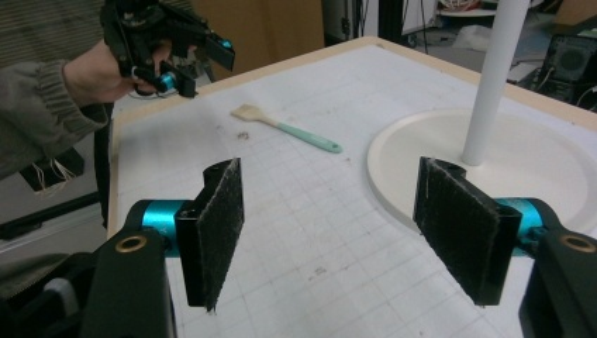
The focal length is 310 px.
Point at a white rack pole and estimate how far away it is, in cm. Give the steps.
Location: (510, 14)
Endpoints: (481, 77), (505, 84)
Size in the image = sqrt((505 - 481)^2 + (84 - 77)^2) = 25 px
Real size ≈ 1.9 cm
Depth = focal length * real size / size in the image = 310 * 1.9 / 25 = 23.6 cm
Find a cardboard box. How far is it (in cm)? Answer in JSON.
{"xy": [272, 28], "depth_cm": 181.2}
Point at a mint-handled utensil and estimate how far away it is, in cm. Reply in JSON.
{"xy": [247, 111], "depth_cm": 47.5}
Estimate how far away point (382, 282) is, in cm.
23.4
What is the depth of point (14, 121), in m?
0.34
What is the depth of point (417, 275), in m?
0.23
